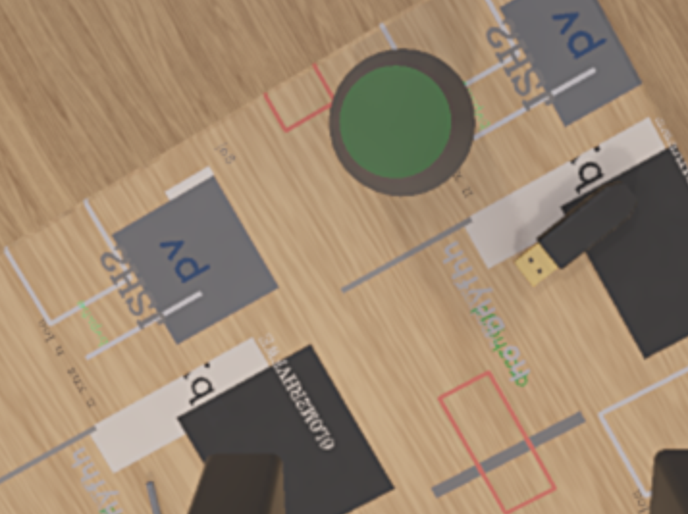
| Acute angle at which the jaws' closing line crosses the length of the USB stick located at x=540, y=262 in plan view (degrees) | 39 degrees |
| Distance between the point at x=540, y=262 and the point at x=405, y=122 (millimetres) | 119 mm |
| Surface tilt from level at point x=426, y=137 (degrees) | 0 degrees |
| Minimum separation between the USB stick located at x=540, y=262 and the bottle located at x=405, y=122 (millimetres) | 41 mm |
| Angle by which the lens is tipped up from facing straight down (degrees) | 10 degrees |
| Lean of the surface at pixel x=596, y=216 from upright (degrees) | 90 degrees |
